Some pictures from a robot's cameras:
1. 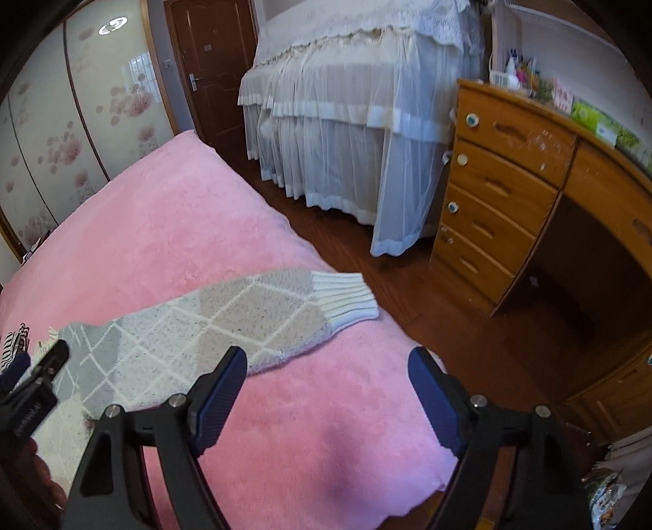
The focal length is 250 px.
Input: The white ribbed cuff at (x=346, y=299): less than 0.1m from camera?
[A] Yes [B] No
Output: B
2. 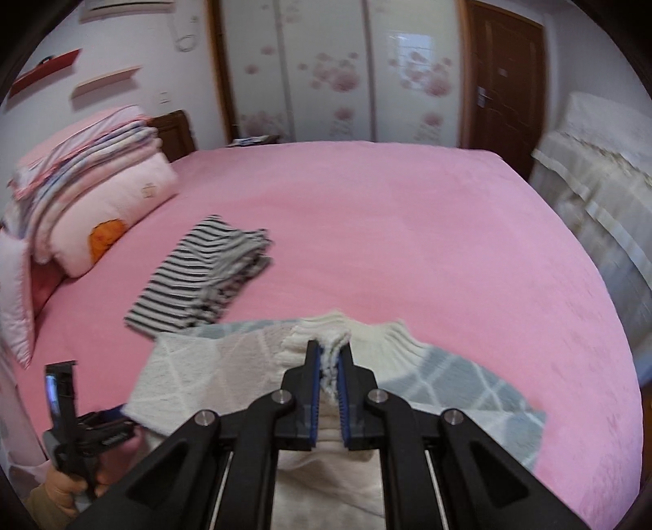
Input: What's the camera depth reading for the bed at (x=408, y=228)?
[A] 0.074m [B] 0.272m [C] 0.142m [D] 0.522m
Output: D
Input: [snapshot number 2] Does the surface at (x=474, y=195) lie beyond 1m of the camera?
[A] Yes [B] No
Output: B
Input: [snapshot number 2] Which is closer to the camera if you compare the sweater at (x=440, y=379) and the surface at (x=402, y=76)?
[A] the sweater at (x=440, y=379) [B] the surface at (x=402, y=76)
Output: A
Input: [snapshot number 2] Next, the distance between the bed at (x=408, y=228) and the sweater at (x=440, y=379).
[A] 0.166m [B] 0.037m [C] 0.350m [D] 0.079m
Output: C
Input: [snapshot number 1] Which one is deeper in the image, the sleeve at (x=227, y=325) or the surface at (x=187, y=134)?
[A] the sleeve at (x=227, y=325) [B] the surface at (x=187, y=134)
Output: B
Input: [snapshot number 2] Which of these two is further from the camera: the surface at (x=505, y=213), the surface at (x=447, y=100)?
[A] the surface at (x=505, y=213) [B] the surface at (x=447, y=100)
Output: B
